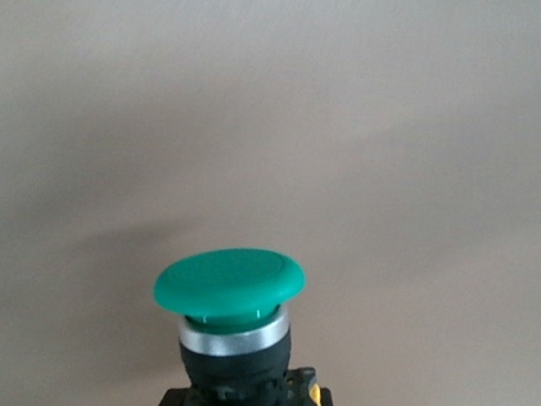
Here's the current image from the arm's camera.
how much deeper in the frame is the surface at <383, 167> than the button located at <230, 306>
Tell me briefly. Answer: About 4.5 inches further away.
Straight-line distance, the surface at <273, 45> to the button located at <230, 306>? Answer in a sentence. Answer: That's roughly 5.0 inches.
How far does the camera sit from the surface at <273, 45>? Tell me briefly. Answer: Looks like 8.2 inches.
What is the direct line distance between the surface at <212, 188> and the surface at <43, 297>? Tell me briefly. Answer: Looks like 3.8 inches.
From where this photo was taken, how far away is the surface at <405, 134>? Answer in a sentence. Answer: The surface at <405, 134> sits about 8.9 inches away.
